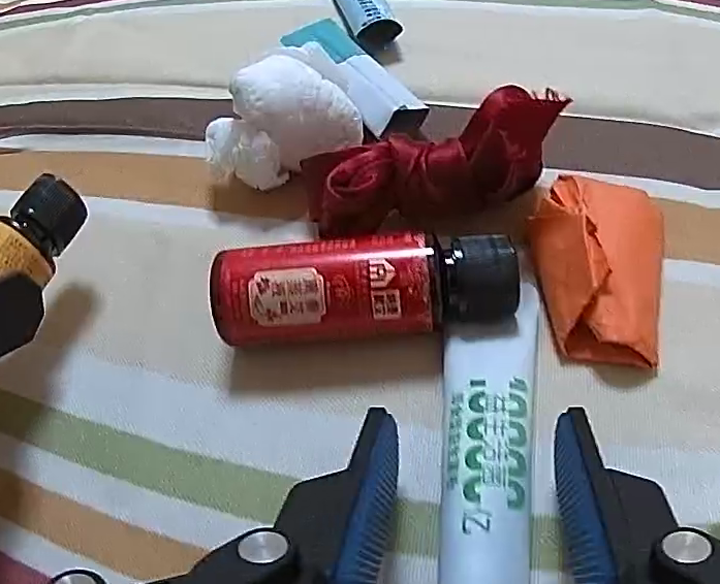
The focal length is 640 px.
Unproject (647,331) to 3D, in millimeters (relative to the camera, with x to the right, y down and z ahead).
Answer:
(64, 9, 133)

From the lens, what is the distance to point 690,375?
13.2 centimetres

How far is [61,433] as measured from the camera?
0.483 feet

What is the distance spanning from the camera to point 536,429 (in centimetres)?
13.1

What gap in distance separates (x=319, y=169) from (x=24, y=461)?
0.358 feet

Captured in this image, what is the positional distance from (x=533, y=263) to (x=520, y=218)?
0.72 inches

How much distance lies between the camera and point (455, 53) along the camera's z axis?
0.235m

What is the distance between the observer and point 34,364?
16.2 centimetres

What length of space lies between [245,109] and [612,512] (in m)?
0.141

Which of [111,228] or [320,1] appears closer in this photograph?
[111,228]

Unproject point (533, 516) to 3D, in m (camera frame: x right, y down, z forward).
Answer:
(0.033, 0.045, 0.118)

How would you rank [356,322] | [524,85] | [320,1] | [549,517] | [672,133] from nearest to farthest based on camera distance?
[549,517], [356,322], [672,133], [524,85], [320,1]

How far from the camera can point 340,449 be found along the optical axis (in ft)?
0.445

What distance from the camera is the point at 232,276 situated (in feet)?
0.471

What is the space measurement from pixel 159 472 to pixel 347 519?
6.5 centimetres

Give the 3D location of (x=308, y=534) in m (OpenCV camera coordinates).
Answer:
(-0.008, 0.035, 0.088)

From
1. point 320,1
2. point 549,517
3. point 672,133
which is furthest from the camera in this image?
point 320,1

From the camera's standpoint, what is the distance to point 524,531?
11.1 cm

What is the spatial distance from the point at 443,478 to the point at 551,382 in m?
0.036

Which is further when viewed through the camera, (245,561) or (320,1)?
(320,1)

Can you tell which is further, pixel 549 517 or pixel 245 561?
pixel 549 517

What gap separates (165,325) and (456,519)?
0.304 feet

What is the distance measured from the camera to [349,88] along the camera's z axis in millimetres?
206
